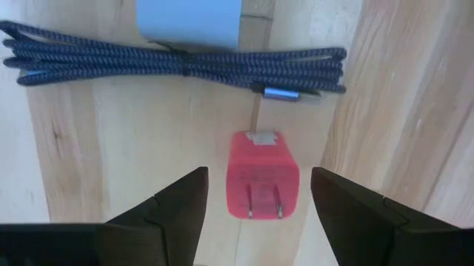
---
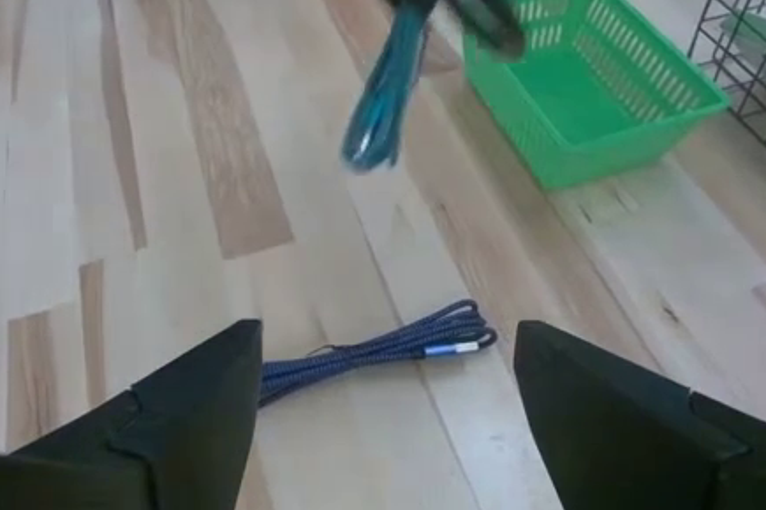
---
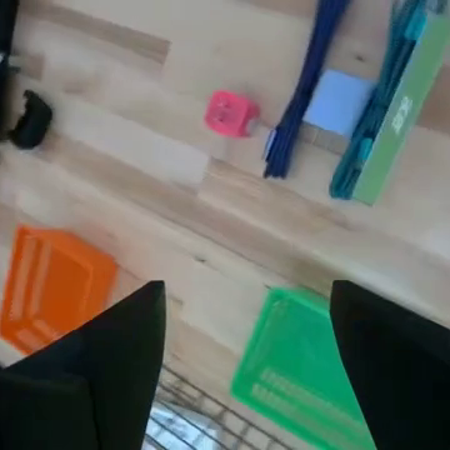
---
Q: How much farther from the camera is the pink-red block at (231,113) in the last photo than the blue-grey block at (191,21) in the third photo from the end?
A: 0.239 m
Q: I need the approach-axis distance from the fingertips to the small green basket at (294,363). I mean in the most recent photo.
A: around 0.223 m
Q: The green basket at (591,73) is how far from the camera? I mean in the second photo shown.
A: around 0.429 m
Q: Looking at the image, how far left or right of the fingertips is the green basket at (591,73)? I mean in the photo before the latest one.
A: 0.182 m to the right
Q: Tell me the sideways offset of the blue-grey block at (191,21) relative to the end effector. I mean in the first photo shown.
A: 0.030 m to the left
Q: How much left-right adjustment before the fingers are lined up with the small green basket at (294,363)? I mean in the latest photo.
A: 0.065 m to the right
